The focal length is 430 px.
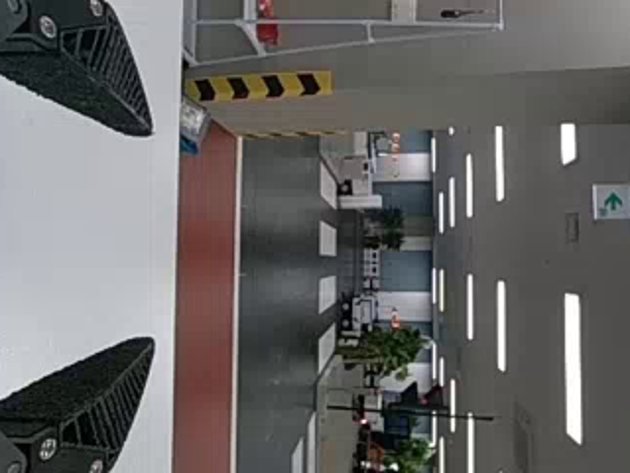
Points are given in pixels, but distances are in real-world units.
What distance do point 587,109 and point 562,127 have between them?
1727mm

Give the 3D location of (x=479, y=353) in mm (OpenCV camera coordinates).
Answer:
(2915, 2078, 7535)

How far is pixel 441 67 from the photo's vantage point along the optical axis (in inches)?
80.14

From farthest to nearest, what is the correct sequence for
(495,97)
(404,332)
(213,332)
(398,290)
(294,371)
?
(398,290) > (404,332) > (294,371) > (213,332) > (495,97)

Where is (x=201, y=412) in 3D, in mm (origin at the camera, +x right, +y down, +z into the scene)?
(-677, 1054, 2558)

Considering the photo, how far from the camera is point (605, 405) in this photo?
311.7 centimetres

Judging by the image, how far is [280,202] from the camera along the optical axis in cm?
443.8

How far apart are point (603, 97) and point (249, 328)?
9.192 ft

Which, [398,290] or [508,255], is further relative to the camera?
[398,290]

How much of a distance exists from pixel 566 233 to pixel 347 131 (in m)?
2.401

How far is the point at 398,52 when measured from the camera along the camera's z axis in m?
2.074

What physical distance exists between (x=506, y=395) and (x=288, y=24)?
5518 mm

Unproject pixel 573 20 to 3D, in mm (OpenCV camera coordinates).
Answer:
(1193, -994, 1935)

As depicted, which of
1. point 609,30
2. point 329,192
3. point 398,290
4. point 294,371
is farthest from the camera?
point 398,290

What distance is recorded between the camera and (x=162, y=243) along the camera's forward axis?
0.561 meters

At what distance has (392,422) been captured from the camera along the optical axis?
11.739 meters

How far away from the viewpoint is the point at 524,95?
87.35 inches

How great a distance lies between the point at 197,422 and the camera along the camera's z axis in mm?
2496

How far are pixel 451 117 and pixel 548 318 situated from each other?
2.797m

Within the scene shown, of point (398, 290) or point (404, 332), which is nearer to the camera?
point (404, 332)

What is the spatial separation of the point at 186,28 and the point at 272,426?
11.531 ft

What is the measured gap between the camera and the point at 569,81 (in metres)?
2.051

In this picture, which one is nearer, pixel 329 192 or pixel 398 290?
pixel 329 192
